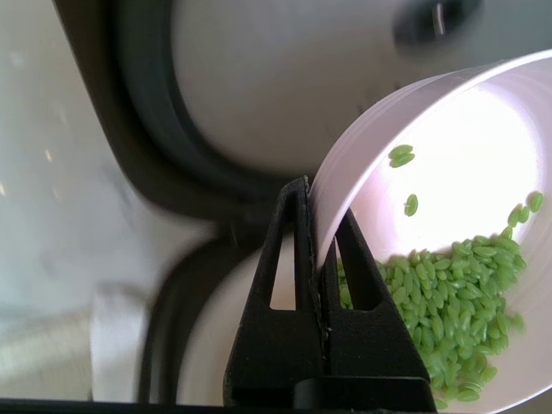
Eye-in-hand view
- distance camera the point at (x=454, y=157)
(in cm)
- Its depth is about 15.5 cm.
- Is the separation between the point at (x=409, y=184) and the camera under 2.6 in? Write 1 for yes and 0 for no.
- 0
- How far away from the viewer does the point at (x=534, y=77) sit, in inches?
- The point at (x=534, y=77) sits about 5.0 in away.
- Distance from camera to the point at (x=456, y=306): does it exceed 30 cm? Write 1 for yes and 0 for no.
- 0
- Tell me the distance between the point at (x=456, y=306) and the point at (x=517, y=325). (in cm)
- It's about 2.7 cm.
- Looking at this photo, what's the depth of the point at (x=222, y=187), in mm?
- 245 mm from the camera.
